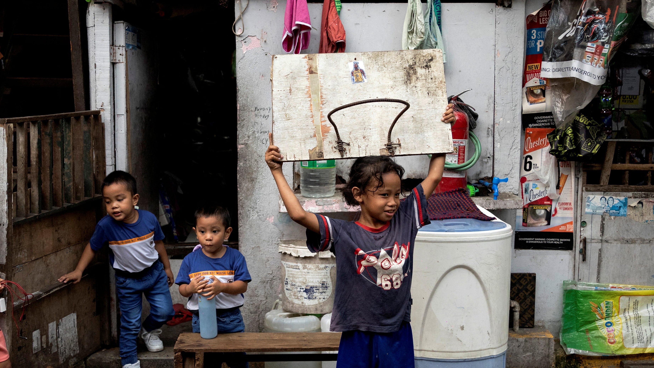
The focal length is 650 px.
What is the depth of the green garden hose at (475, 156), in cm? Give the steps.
Endpoints: (474, 133), (445, 169)
True span ≈ 34.5 cm
Span in the image = sqrt((474 - 445)^2 + (169 - 133)^2) = 46 px
Depth = focal length * true span / span in the image = 650 * 34.5 / 46 = 487.5 cm
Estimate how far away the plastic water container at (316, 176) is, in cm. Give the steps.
Endpoints: (318, 160), (318, 198)
True span ≈ 28.2 cm
Span in the image = 198 - 160 = 38 px
Depth = focal length * true span / span in the image = 650 * 28.2 / 38 = 482.4 cm
